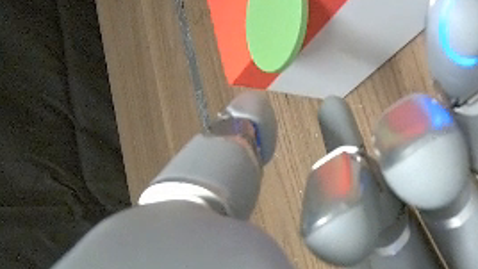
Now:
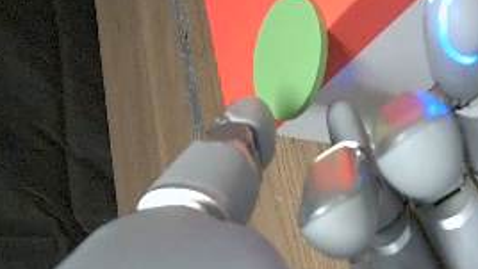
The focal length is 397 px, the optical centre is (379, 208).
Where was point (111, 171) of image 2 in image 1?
[118, 141]
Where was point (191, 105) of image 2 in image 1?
[191, 73]
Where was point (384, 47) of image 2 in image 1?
[359, 4]
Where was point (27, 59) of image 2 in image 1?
[30, 35]
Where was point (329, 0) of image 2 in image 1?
out of view
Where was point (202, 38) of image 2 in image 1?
[198, 7]
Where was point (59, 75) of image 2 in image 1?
[62, 50]
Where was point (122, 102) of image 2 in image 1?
[124, 74]
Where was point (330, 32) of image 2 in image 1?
out of view
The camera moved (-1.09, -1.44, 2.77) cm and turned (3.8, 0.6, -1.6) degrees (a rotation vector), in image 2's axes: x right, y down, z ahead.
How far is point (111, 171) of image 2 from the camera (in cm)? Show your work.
In image 1: (118, 141)
Lens distortion: small, but non-square pixels can throw off triangulation
Depth ≈ 57.8 cm
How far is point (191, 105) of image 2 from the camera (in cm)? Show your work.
In image 1: (191, 73)
Lens distortion: small, but non-square pixels can throw off triangulation
Depth ≈ 40.0 cm
